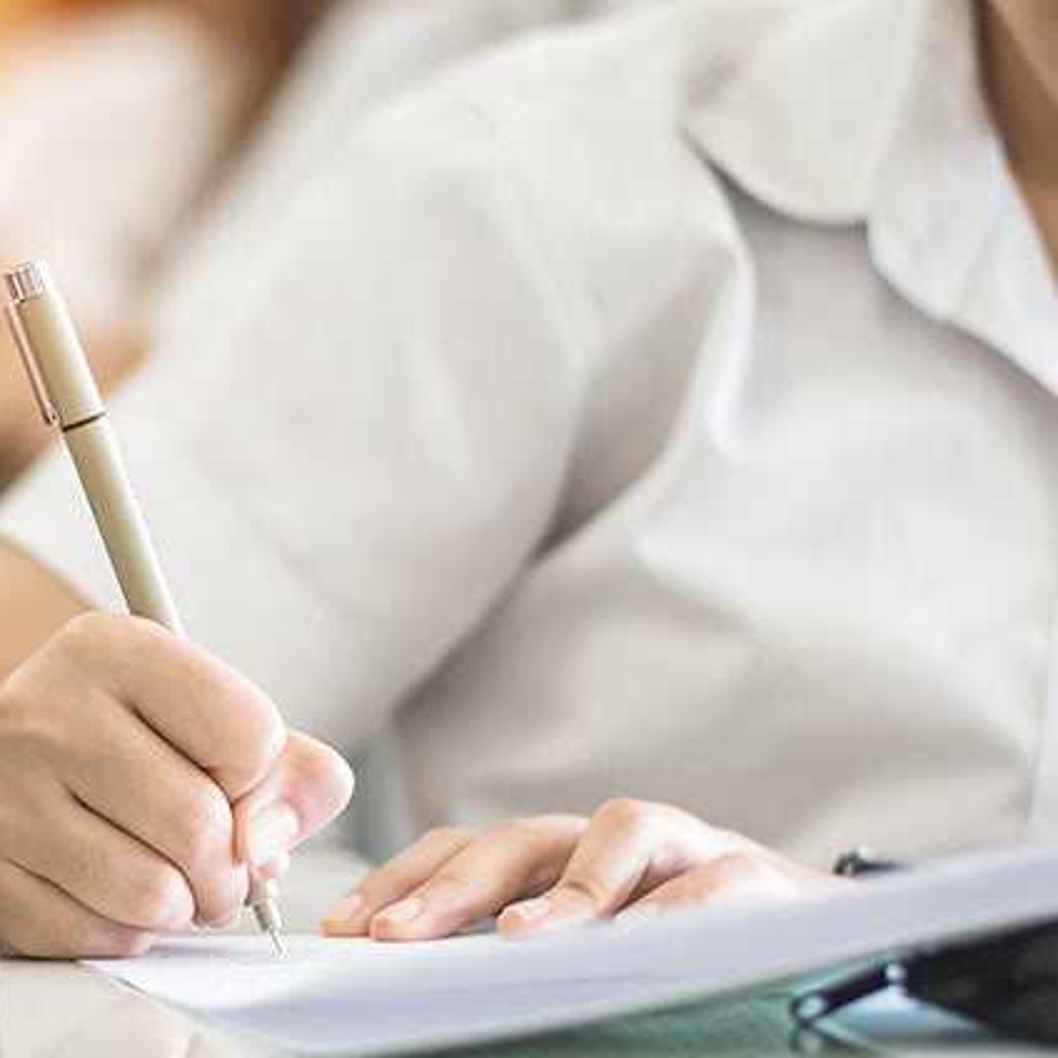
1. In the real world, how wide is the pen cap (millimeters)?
~10 mm
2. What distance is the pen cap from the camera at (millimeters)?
~810 mm
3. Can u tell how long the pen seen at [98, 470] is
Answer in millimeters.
~141 mm
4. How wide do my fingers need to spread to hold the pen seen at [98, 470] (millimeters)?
~9 mm
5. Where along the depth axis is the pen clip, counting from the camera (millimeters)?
~814 mm
